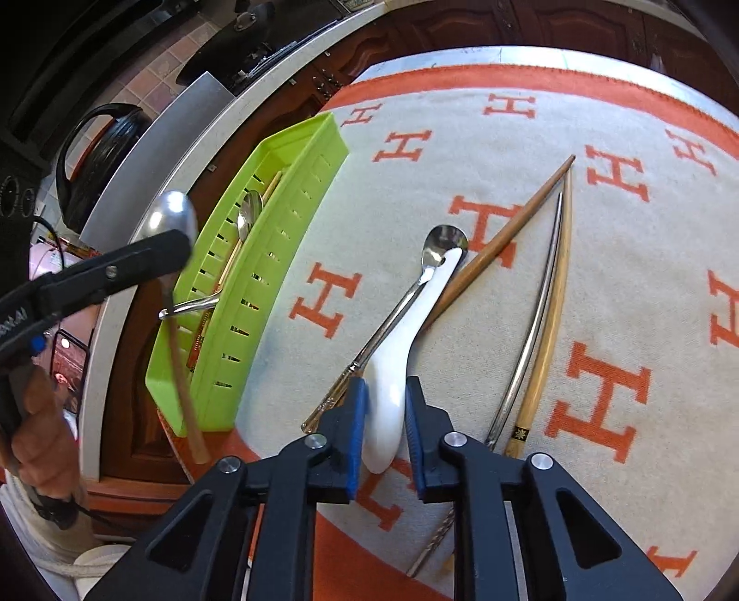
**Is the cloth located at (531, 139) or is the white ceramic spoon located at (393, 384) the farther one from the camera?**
The cloth.

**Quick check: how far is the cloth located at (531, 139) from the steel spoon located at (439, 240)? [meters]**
0.117 m.

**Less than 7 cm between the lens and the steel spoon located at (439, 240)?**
No.

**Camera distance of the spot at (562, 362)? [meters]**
0.108 m.

